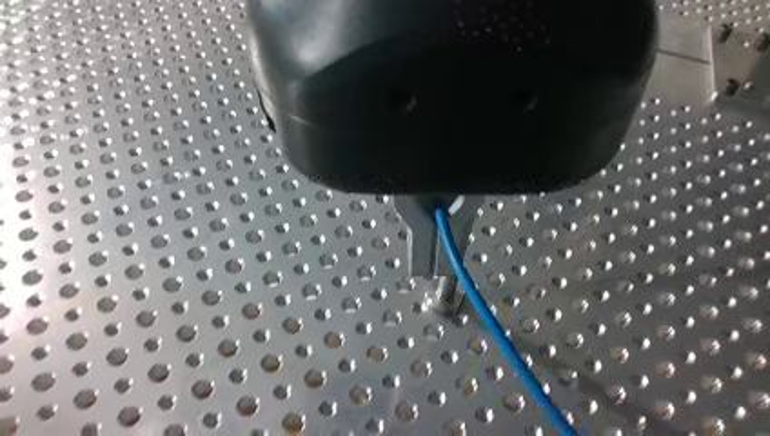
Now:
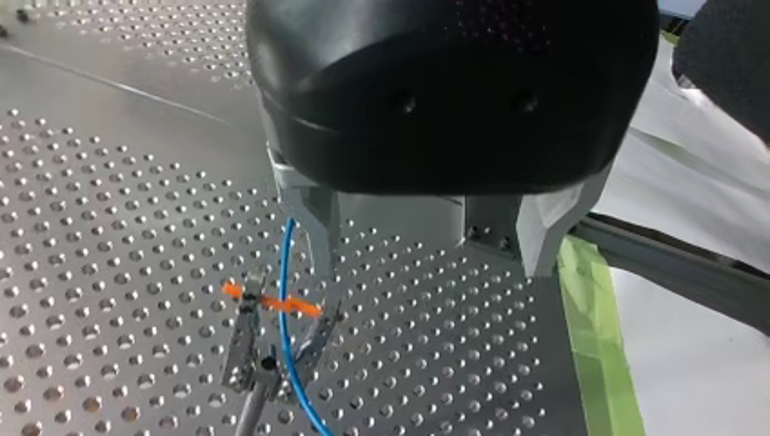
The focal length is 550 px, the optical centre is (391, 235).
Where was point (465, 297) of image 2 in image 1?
[724, 152]
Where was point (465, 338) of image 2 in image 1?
[728, 194]
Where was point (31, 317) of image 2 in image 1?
[253, 148]
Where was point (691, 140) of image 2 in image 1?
out of view
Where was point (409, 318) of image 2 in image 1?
[649, 170]
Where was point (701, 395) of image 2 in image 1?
out of view
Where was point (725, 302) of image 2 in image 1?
out of view
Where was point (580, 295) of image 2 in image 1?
out of view
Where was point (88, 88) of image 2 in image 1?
out of view
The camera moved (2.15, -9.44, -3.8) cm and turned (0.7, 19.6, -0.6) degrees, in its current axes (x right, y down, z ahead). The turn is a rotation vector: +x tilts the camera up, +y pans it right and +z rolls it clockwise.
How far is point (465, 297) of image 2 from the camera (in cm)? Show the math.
In image 1: (724, 152)
Lens distortion: small
Corrected for the turn = (724, 152) rotated by (-0.7, -19.6, 0.6) degrees = (504, 171)
Disparity in y = 171 - 297 = -126 px
Pixels from centre = 171 - 235 = -64 px
Depth = (focal length * move down - pixels from centre * move ahead) / disparity = (550 * (-9.44) - (-64) * (-3.8)) / (-126) = (-5192 - 243.2) / (-126) = -5435.2 / (-126) = 43.1 cm
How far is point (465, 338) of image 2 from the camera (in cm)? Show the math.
In image 1: (728, 194)
Lens distortion: small
Corrected for the turn = (728, 194) rotated by (-0.7, -19.6, 0.6) degrees = (507, 208)
Disparity in y = 208 - 338 = -130 px
Pixels from centre = 208 - 235 = -27 px
Depth = (focal length * move down - pixels from centre * move ahead) / disparity = (550 * (-9.44) - (-27) * (-3.8)) / (-130) = (-5192 - 102.6) / (-130) = -5294.6 / (-130) = 40.7 cm
